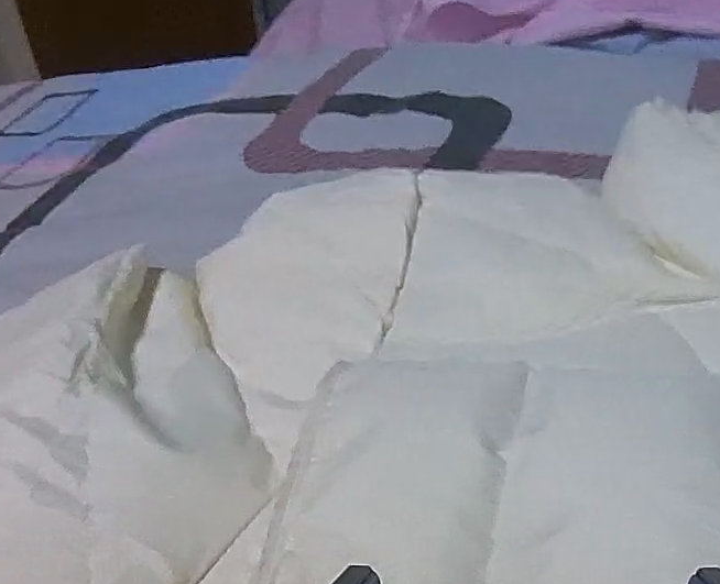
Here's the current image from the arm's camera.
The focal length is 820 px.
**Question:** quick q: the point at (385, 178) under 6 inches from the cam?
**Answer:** Nope

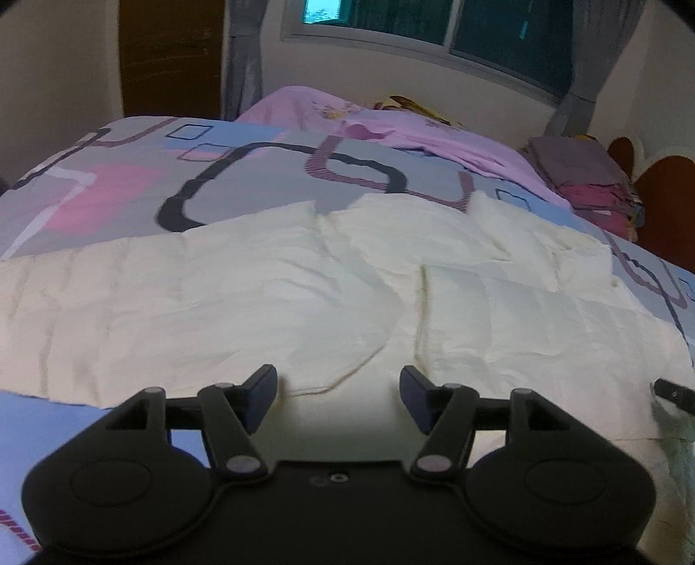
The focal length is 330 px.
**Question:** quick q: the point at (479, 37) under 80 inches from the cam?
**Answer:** Yep

